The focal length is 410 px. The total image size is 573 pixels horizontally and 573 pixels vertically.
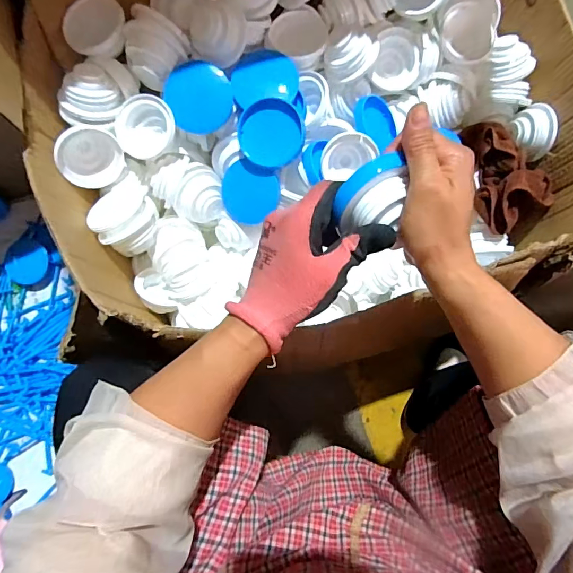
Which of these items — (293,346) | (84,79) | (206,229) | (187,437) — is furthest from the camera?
(293,346)

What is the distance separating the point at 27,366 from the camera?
2.447 ft

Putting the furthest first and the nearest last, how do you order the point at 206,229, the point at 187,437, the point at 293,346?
1. the point at 293,346
2. the point at 206,229
3. the point at 187,437

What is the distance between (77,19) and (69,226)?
25.1cm

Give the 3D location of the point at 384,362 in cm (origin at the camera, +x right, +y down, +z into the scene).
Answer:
(19.1, 14.7, 78.7)

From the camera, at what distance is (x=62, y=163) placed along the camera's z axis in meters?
0.491

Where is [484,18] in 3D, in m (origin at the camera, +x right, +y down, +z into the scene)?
(0.255, -0.345, 0.529)

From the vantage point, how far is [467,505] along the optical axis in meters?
0.392

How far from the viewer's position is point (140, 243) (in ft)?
1.707

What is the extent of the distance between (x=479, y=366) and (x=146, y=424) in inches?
10.09

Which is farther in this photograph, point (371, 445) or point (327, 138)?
point (371, 445)

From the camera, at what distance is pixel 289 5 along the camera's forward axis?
533mm

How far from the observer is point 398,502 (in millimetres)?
448

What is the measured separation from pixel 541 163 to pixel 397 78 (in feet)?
0.748

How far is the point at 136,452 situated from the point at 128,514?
41 millimetres

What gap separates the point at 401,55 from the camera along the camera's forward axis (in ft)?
1.837

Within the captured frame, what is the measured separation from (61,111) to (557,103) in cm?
61.6

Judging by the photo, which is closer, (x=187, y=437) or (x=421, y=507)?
(x=187, y=437)

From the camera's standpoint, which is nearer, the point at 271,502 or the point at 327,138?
the point at 271,502

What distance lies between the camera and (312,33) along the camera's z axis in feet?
1.735

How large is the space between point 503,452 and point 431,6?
54.9 cm

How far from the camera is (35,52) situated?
0.488 meters

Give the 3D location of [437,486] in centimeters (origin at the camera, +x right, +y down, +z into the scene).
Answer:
(16.3, 21.5, 43.0)
